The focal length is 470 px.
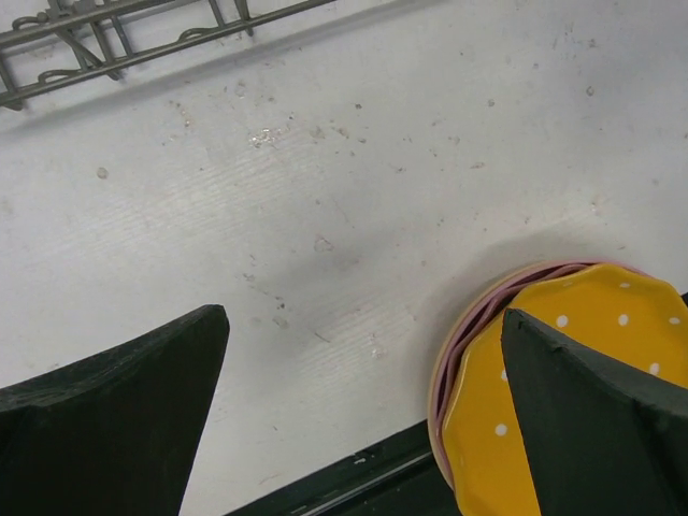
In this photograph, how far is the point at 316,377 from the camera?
323 mm

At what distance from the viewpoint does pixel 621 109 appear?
332 mm

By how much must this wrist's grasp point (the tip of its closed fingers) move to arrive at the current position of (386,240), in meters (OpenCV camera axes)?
(0.024, -0.031, 0.172)

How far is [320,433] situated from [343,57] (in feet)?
0.842

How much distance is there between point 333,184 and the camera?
1.032 feet

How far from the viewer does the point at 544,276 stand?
29.3 cm

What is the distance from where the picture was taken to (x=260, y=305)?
1.035 feet

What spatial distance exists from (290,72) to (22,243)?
19.7cm

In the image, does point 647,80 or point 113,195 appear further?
point 647,80

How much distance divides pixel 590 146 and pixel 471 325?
167 millimetres

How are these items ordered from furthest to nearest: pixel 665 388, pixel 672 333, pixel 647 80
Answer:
pixel 647 80
pixel 672 333
pixel 665 388

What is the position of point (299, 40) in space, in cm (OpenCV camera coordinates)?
(-2.8, -14.1, 30.5)

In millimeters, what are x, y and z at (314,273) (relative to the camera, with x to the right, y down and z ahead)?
(-19, 11, 318)

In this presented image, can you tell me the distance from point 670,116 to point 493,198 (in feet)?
0.516

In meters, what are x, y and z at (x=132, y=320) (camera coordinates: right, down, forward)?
(-0.135, 0.040, 0.308)

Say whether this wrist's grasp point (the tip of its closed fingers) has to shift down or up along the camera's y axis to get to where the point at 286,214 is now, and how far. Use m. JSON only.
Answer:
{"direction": "up", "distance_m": 0.047}

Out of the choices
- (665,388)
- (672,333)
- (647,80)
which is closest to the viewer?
(665,388)

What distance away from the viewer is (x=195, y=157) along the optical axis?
0.998ft

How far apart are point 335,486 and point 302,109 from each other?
10.36 inches

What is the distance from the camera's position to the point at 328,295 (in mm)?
320

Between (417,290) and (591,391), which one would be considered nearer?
(591,391)

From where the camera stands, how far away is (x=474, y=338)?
281 mm

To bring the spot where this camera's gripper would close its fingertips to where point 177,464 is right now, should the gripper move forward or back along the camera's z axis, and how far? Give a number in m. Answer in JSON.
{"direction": "back", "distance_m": 0.032}

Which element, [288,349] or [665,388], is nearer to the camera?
[665,388]

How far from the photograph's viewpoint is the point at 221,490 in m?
0.323

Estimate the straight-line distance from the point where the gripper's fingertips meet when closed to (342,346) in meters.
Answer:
0.179

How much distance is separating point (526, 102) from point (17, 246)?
0.346 metres
